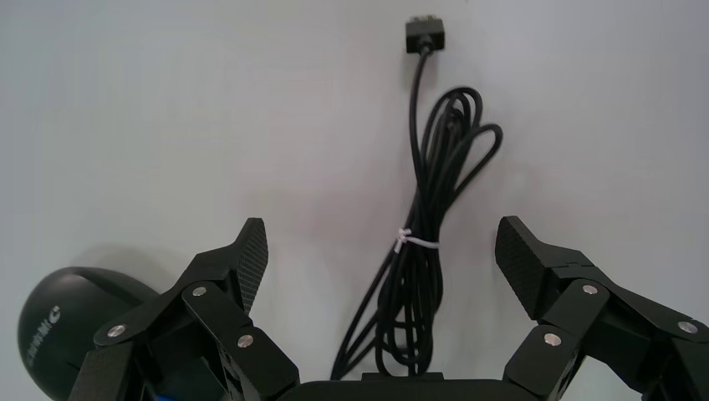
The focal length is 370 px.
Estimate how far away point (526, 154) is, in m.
0.166
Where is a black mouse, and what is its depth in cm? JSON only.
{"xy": [51, 326], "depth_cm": 17.9}
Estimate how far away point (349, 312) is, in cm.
18.3
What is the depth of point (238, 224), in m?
0.195
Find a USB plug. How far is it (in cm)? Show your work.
Location: (423, 36)
Endpoints: (405, 34), (444, 34)
Size in the image = 444 - 405 = 39 px
Real size ≈ 1.7 cm
Depth = focal length * real size / size in the image = 370 * 1.7 / 39 = 16.1 cm
